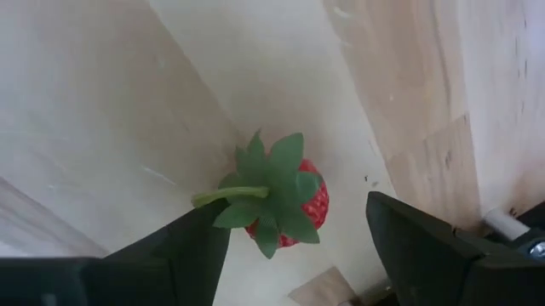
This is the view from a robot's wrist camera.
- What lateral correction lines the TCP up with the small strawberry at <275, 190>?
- left: 1.0 centimeters
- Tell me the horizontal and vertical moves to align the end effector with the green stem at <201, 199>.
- left: 3.4 centimeters, up: 1.0 centimeters
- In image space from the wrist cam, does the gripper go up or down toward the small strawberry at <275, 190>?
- up
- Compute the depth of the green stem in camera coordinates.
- 9.0 centimeters
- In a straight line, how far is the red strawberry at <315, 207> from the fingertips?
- 1.7 centimeters
